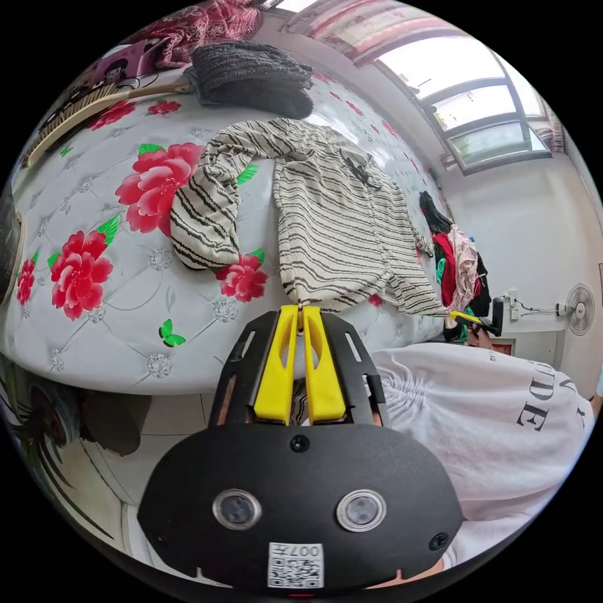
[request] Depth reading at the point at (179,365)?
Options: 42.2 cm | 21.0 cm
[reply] 21.0 cm
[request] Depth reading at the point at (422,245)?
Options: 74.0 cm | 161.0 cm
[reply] 74.0 cm
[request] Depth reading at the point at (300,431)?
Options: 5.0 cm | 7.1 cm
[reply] 5.0 cm
